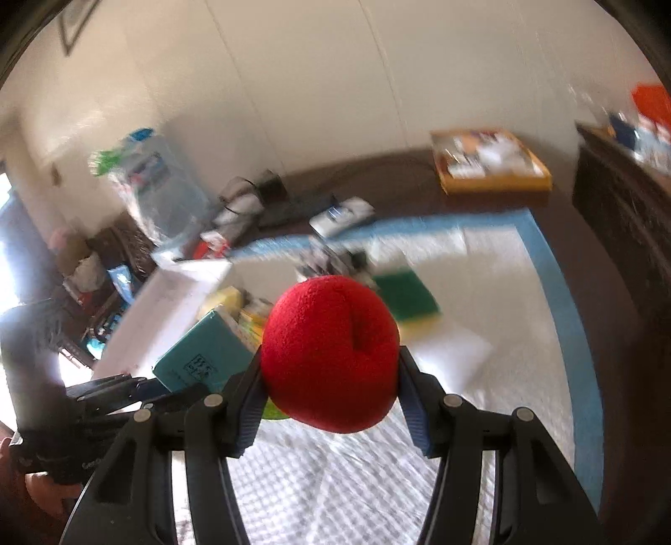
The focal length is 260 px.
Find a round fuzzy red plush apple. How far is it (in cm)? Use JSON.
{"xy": [329, 349], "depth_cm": 9.5}
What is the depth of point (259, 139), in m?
0.684
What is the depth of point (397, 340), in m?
0.111
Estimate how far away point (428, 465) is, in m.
0.149
